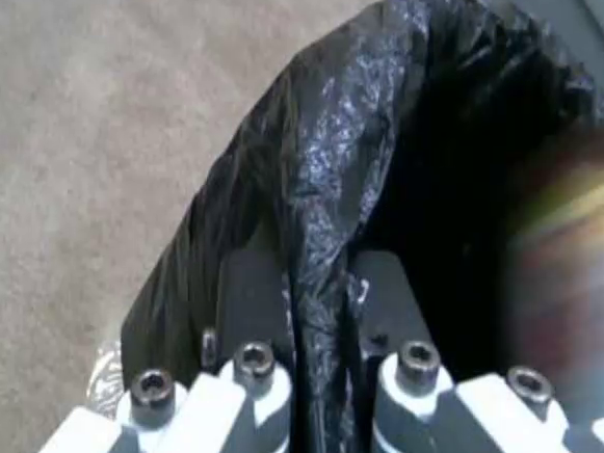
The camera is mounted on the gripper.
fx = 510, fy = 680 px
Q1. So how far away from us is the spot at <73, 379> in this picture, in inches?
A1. About 17.0 inches.

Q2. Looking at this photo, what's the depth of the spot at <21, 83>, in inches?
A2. About 23.0 inches.

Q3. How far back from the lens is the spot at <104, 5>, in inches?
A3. About 29.0 inches.

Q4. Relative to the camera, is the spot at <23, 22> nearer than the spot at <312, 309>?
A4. No.

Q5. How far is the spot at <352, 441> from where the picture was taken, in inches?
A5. About 3.6 inches.

